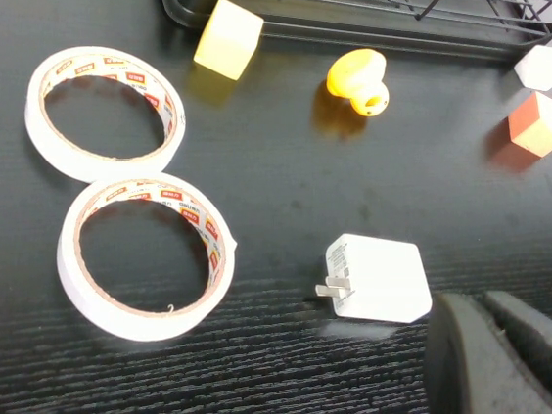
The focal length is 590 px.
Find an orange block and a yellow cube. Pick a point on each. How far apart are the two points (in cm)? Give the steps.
Orange block: pixel (536, 119), depth ≈ 54.7 cm
Yellow cube: pixel (227, 44), depth ≈ 43.8 cm
Gap in the image plane ≈ 28.4 cm
Depth gap = 54.7 − 43.8 = 10.9 cm
Distance = √(gap in the image plane² + depth gap²) = √(28.4² + 10.9²) = 30.4 cm
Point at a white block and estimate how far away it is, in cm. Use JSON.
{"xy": [538, 69], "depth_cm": 62.2}
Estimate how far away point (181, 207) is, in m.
0.365
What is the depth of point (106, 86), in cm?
40.2
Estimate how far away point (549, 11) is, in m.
0.763
